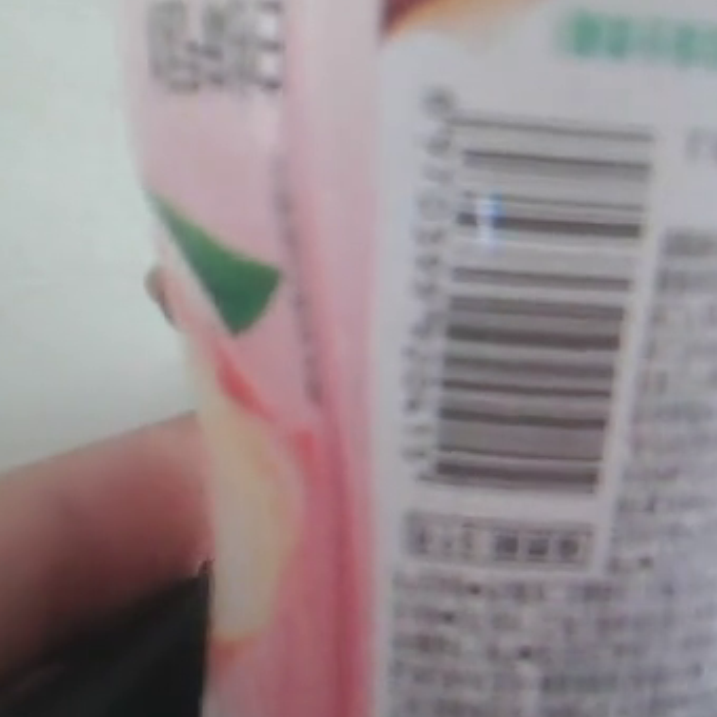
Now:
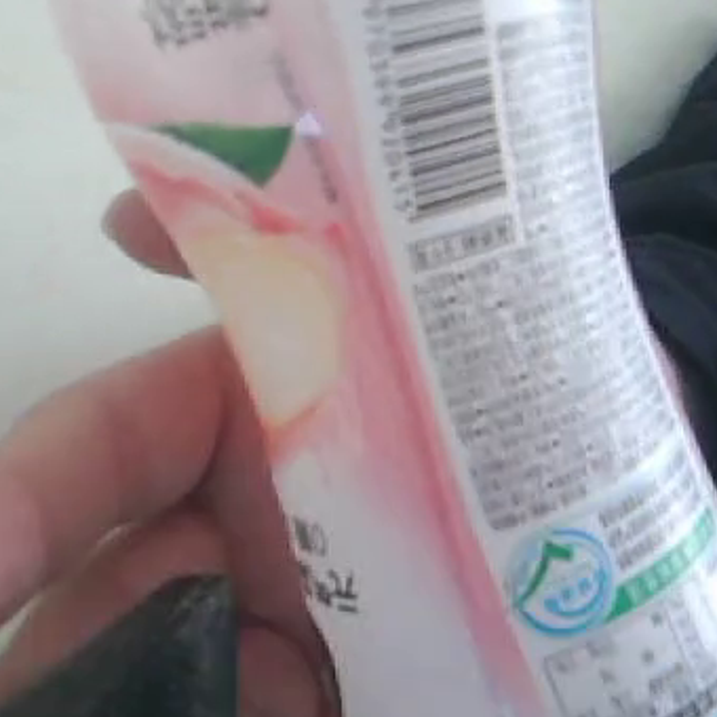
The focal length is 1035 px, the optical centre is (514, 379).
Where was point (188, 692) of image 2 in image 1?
on the gripper
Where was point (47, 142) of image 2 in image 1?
[40, 180]
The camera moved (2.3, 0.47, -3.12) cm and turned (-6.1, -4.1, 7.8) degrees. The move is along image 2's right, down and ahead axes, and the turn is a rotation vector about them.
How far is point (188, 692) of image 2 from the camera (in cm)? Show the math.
Match in image 1: it moves with the camera, so can't triangulate
Depth by eye ≈ 10.2 cm
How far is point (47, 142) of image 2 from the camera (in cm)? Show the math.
Match in image 1: (40, 180)
Lens distortion: small
Without the rotation = (40, 180) rotated by (6.1, 4.1, -7.8) degrees = (88, 133)
Disparity in x = 88 - 47 = 41 px
Pixels from centre = 88 - 514 = -426 px
Depth = (focal length * move right - pixels from centre * move ahead) / disparity = (1035 * 2.3 - (-426) * (-3.12)) / 41 = (2380.5 - 1329.12) / 41 = 1051.38 / 41 = 25.6 cm
